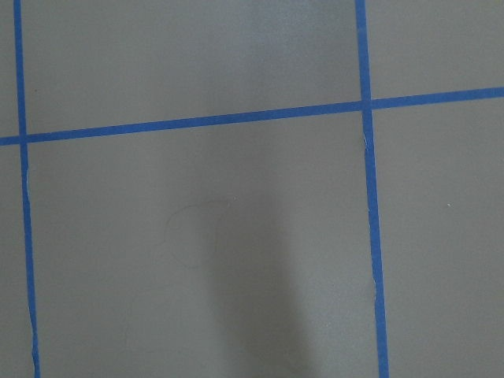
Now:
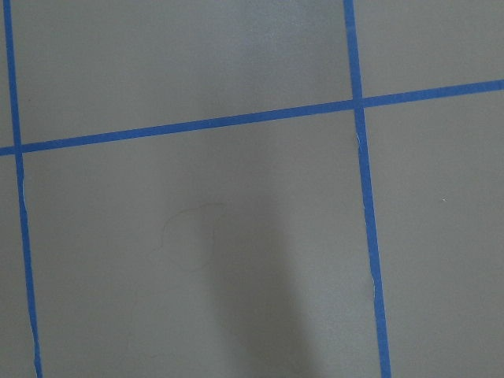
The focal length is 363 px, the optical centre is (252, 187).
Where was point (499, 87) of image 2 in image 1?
out of view
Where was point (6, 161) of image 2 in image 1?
[11, 151]
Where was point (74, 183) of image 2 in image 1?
[78, 175]
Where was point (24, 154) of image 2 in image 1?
[28, 144]
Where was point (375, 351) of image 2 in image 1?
[374, 354]
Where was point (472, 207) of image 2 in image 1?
[477, 213]
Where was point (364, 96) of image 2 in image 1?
[372, 98]
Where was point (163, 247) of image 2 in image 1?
[165, 242]
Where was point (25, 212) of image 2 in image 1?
[28, 202]
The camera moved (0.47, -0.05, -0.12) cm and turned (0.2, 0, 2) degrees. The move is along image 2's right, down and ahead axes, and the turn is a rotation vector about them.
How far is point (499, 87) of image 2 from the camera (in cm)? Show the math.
Match in image 1: out of view, so can't triangulate
Depth by eye ≈ 36.3 cm
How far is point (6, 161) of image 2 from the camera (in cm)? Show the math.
Match in image 1: (11, 151)
Lens distortion: small
With the camera's turn undone = (11, 151) rotated by (-0.2, 0, -2) degrees = (10, 161)
Parallax in x = 10 − 6 = 4 px, too small to triangulate
Depth by eye ≈ 44.3 cm
